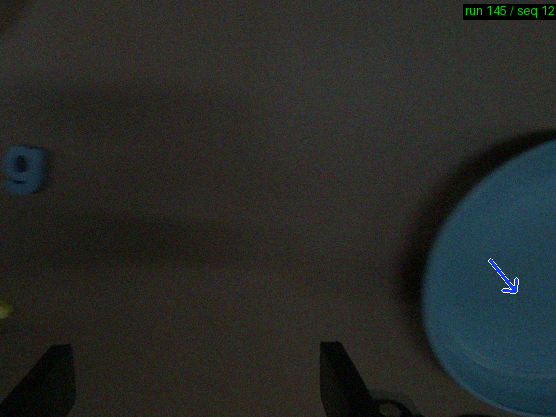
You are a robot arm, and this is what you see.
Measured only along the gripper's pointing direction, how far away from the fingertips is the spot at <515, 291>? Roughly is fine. Estimated 121 millimetres.
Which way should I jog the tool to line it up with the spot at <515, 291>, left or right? right
